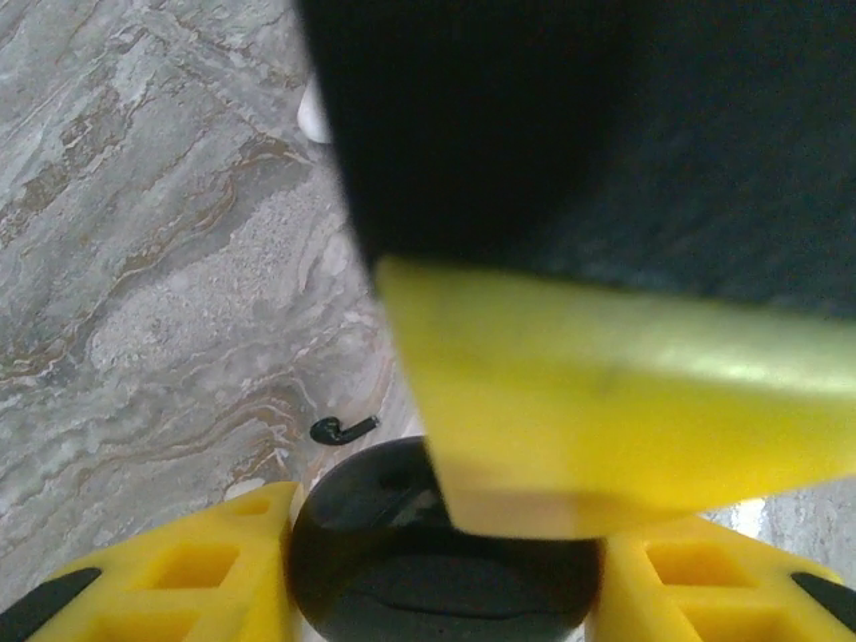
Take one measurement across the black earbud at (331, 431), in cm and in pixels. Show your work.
Real span ≈ 2.9 cm
Opposite edges: (309, 431), (369, 431)
Span in pixels = 369 − 309 = 60 px
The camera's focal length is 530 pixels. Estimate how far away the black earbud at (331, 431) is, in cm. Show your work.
Distance from the camera = focal length × real span ÷ span in pixels = 530 × 2.9 ÷ 60 = 25.6 cm
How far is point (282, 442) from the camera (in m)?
0.263
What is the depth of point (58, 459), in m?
0.277
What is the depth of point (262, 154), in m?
0.315
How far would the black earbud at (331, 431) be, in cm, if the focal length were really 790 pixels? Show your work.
Distance from the camera = focal length × real span ÷ span in pixels = 790 × 2.9 ÷ 60 = 38.2 cm
